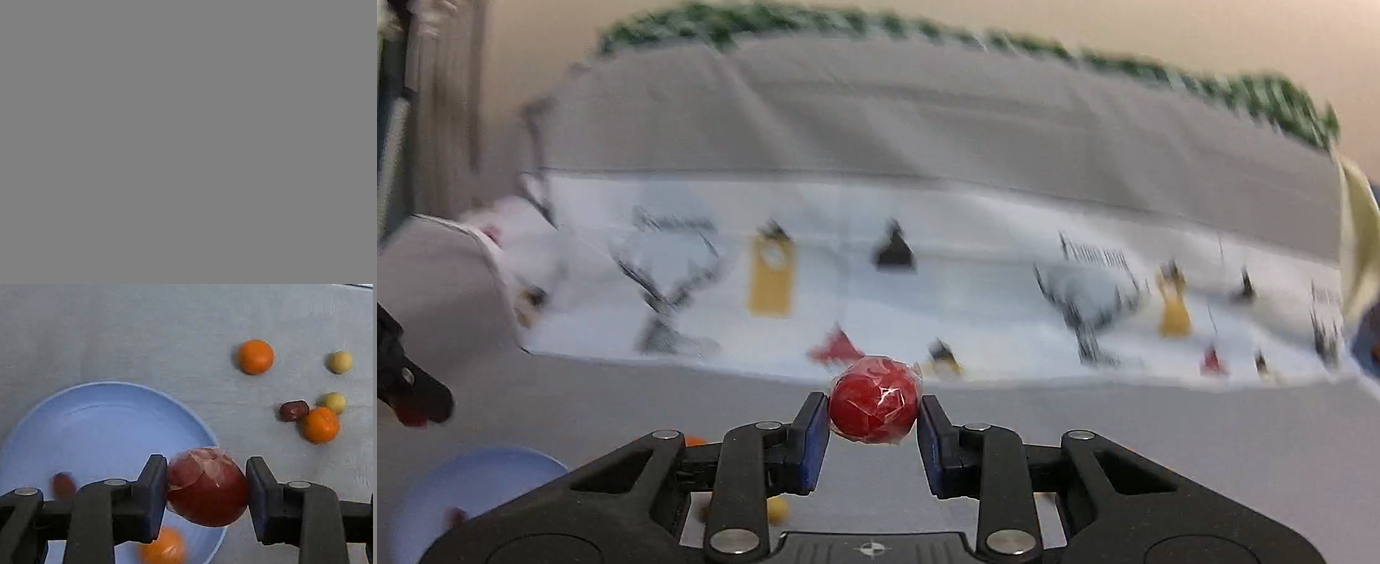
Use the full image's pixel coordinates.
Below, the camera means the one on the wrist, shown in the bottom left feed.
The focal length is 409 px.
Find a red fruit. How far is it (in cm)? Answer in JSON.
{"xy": [208, 489], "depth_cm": 13.3}
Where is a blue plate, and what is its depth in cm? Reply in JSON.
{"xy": [90, 434], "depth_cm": 35.6}
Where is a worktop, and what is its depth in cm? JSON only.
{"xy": [112, 330], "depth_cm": 44.0}
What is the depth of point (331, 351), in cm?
48.3
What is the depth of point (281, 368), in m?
0.46
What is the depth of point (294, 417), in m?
0.41
